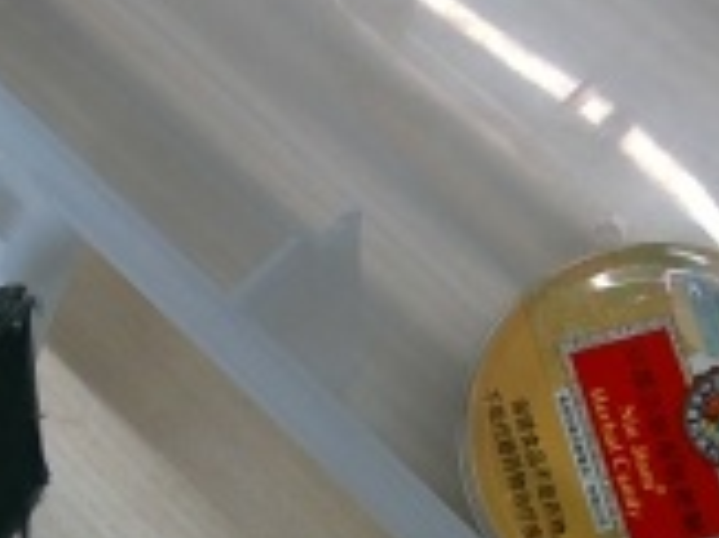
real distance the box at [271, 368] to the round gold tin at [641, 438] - 2.9 inches
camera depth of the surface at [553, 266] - 8.0 inches
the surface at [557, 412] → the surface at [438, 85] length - 3.2 inches
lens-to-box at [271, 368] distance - 7.6 inches
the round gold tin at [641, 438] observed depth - 6.5 inches
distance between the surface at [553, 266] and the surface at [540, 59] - 1.9 inches
